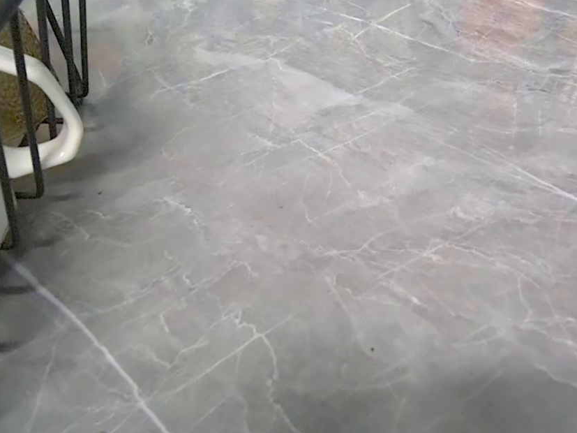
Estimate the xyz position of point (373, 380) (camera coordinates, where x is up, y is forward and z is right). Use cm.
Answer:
(-5.9, 18.2, 3.4)

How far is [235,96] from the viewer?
0.984 feet

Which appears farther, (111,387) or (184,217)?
(184,217)

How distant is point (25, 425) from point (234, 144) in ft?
0.50

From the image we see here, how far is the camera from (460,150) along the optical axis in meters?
0.25

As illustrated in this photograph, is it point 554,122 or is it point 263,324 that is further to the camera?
point 554,122

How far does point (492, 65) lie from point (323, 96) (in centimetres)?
11.7

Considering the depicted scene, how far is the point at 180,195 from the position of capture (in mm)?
251

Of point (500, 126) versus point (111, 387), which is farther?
point (500, 126)

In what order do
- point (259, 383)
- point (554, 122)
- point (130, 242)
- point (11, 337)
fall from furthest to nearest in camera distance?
point (554, 122) → point (130, 242) → point (11, 337) → point (259, 383)

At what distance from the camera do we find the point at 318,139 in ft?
0.88

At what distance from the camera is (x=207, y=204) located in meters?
0.25

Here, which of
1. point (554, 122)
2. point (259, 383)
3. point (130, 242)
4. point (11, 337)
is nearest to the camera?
point (259, 383)

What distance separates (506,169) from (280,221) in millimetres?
123

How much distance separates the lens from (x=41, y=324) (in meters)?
0.21

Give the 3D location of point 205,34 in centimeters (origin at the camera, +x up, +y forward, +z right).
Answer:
(12.7, 35.0, -5.9)

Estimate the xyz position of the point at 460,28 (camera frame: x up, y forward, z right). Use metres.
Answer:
(0.131, 0.329, 0.128)

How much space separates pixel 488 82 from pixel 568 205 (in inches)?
4.01

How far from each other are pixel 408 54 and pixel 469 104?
0.06m

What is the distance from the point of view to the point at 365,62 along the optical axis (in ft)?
1.02

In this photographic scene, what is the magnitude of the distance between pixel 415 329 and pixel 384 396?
0.03 metres

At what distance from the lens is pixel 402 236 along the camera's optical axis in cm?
22.1

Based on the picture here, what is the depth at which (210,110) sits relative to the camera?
29.3cm
